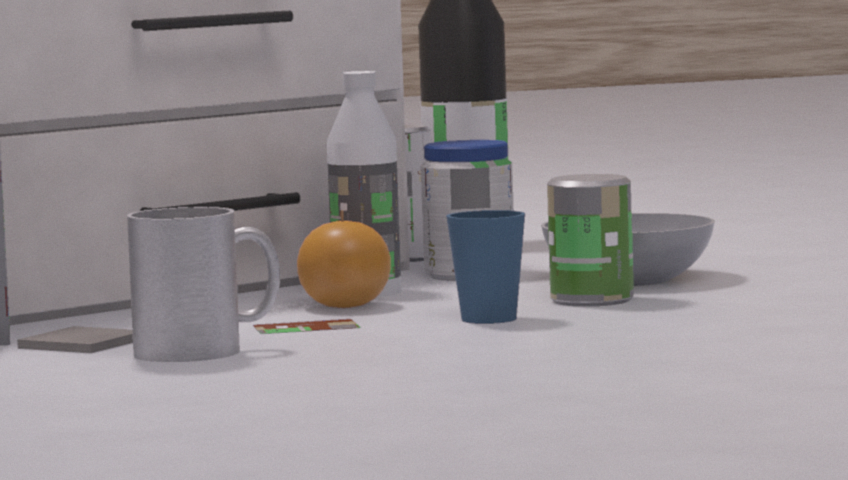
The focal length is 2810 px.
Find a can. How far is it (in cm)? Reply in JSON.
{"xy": [590, 240], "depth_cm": 244.9}
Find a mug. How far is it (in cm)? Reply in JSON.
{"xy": [190, 283], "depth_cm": 222.6}
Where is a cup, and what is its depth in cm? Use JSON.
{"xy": [487, 263], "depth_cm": 236.7}
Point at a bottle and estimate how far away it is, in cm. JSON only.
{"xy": [365, 168], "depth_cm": 254.9}
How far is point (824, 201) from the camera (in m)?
3.23
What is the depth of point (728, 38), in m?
5.36
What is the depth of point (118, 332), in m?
2.35
